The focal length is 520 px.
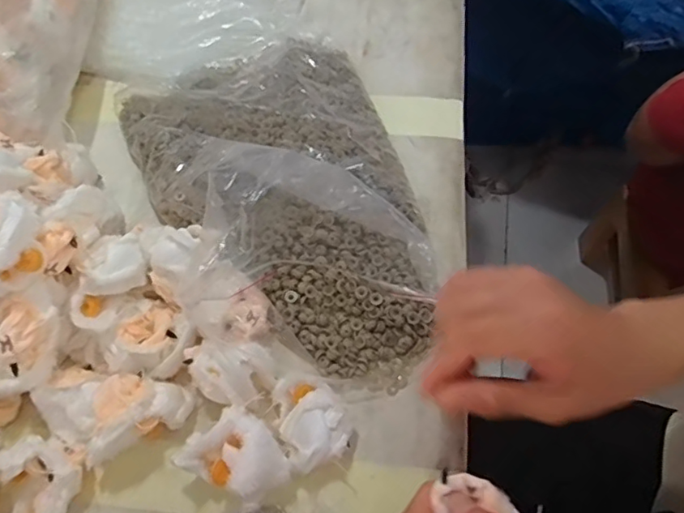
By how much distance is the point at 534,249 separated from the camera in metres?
1.164

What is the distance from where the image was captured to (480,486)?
28.3 cm

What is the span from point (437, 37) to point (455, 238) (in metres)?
0.217

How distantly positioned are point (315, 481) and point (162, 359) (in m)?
0.134

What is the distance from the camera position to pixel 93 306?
0.374 metres

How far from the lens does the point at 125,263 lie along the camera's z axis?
0.370 metres

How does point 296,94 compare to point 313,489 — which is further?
point 296,94

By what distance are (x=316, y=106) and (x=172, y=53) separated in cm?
17.6

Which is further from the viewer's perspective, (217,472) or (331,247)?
(331,247)

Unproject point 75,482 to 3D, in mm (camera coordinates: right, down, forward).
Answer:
(-173, 146, 354)

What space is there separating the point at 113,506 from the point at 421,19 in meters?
0.482

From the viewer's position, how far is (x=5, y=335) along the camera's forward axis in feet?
1.067

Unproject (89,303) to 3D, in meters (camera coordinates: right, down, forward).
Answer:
(-0.177, 0.032, 0.374)

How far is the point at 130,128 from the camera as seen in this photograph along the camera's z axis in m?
0.458

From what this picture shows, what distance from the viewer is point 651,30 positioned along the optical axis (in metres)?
0.779

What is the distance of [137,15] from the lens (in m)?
0.517

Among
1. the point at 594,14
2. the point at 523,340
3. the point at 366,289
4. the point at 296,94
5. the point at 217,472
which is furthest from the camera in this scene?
the point at 594,14

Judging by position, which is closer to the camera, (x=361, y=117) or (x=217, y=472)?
(x=217, y=472)

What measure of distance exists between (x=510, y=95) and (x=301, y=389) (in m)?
0.875

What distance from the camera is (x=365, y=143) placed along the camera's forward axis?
422 millimetres

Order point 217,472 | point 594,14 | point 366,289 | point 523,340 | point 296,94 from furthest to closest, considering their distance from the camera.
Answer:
1. point 594,14
2. point 296,94
3. point 366,289
4. point 217,472
5. point 523,340

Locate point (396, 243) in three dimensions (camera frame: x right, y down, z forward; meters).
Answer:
(0.042, -0.011, 0.400)

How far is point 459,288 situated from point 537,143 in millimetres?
967
